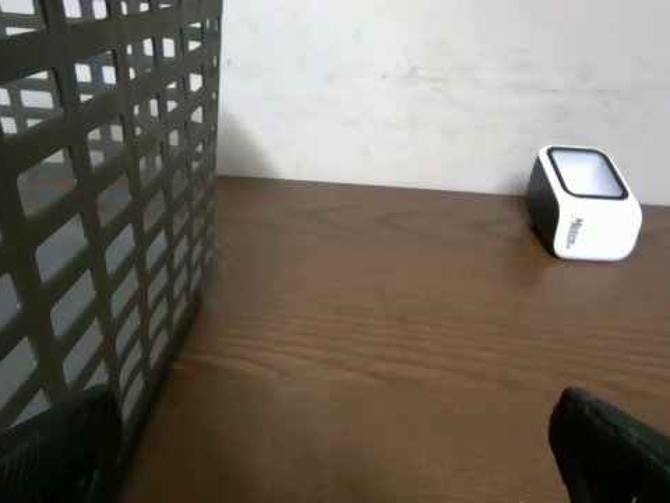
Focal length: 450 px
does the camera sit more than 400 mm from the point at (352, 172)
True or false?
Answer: True
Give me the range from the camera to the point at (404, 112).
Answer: 567 mm
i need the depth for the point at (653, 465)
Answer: 65 mm
